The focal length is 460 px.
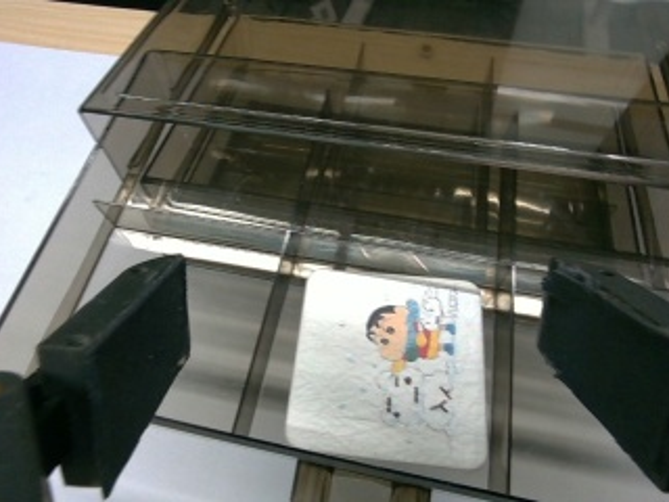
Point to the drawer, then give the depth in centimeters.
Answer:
(226,346), 21.8 centimeters

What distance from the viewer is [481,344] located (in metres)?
0.141

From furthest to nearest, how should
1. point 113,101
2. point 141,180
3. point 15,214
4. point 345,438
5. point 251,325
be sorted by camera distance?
point 15,214 > point 251,325 > point 141,180 > point 113,101 > point 345,438

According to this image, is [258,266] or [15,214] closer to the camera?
[258,266]

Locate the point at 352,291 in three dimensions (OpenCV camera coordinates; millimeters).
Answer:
(6, 13, 150)

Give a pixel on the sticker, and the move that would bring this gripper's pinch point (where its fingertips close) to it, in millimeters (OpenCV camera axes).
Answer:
[387,371], offset (10, 30, 24)

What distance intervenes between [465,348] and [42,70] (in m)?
0.373

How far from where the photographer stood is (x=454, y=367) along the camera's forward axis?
0.137 metres

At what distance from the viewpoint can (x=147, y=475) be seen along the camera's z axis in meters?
0.187

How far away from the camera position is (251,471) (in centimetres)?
18.8

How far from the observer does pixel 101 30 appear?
39.2 cm

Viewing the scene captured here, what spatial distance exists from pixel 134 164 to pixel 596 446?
0.741 ft

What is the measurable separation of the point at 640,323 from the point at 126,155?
174mm

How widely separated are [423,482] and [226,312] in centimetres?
14.2

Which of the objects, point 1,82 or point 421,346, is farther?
point 1,82

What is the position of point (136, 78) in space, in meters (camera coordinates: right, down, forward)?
(-0.075, -0.066, 0.170)

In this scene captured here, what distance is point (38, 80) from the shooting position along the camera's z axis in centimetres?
33.4

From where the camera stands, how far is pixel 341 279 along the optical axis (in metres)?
0.152

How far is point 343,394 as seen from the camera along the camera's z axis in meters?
0.133
